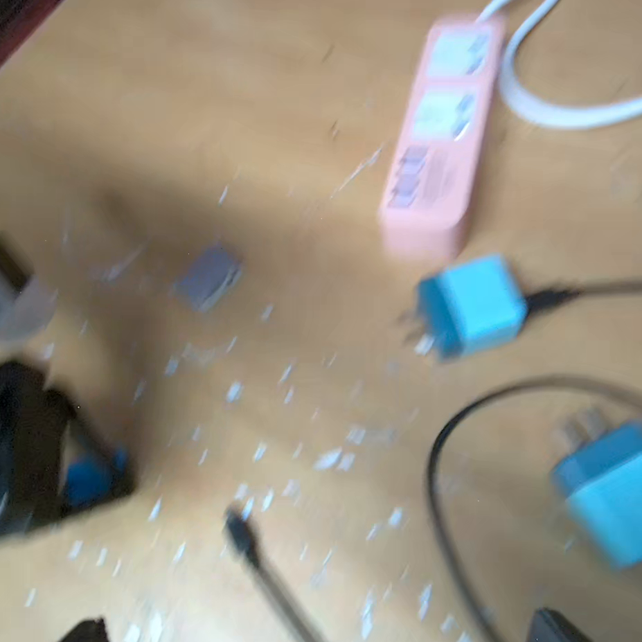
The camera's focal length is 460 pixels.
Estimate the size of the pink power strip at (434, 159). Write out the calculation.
Actual size: about 15.9 cm
Edge pixels: (415, 257), (463, 17)
Size in the image = sqrt((463 - 415)^2 + (257 - 17)^2) = 245 px
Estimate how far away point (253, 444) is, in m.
0.270
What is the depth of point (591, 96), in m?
0.298
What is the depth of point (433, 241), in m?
0.271
